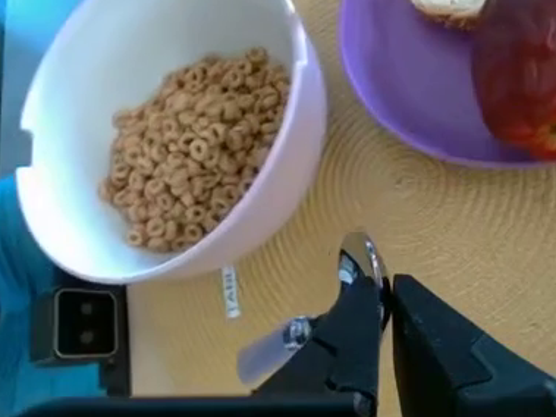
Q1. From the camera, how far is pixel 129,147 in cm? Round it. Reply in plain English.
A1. From the lens, pixel 129,147 is about 29 cm away.

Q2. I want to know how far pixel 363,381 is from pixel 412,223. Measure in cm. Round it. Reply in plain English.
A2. Going straight from pixel 363,381 to pixel 412,223 covers 20 cm.

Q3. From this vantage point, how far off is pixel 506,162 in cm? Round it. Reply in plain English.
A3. The range from the camera to pixel 506,162 is 21 cm.

